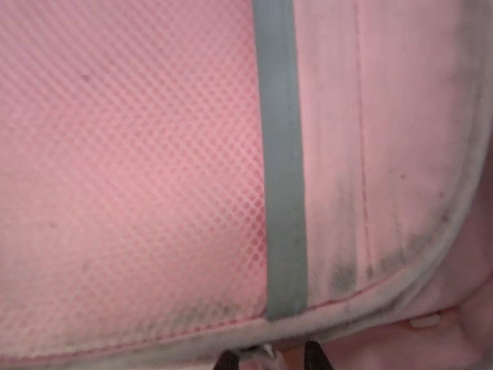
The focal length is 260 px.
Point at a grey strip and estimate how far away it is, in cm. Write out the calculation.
Position in the image: (280, 151)
Endpoints: (262, 144), (302, 143)
Size in the image = √((302 - 262)² + (144 - 143)²) = 40 px
Physical size ≈ 1.1 cm
Distance from the camera = focal length × physical size / size in the image = 260 × 1.1 / 40 = 7.2 cm
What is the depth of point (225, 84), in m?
0.07
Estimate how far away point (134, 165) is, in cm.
7.0
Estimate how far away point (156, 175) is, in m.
0.07
